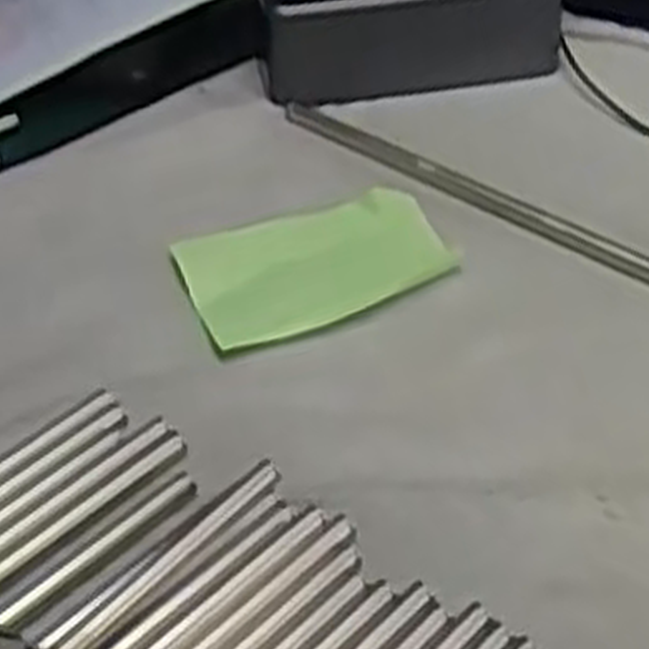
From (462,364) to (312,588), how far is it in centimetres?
10.9

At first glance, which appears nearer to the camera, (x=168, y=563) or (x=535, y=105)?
(x=168, y=563)

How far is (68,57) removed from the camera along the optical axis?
583mm

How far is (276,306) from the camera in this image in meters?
0.46

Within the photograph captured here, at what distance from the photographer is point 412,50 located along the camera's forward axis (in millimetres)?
586

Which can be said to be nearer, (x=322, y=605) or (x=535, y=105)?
(x=322, y=605)

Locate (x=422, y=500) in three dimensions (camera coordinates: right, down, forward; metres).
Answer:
(0.028, 0.051, 0.388)

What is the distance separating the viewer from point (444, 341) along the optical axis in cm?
44.7

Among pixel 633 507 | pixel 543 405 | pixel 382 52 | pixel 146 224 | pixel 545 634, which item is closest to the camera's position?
pixel 545 634

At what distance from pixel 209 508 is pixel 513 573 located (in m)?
0.09

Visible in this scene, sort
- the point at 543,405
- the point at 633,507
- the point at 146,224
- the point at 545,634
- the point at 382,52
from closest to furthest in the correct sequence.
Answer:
the point at 545,634 → the point at 633,507 → the point at 543,405 → the point at 146,224 → the point at 382,52

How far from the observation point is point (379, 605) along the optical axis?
354mm

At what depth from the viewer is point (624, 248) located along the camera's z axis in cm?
48.2

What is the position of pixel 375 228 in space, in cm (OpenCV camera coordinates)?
(1.9, -3.6, 49.1)

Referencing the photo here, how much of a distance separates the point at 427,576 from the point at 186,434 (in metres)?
0.09

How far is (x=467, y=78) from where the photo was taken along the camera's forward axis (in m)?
0.60

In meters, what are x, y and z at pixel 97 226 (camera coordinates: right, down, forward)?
(-0.090, -0.039, 0.525)

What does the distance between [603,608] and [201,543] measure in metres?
0.11

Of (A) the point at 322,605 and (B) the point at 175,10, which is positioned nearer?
(A) the point at 322,605

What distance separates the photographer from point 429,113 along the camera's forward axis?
23.55 inches

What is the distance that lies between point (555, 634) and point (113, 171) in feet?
0.93

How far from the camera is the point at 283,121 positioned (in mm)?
578

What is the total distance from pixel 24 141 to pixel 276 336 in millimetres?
185
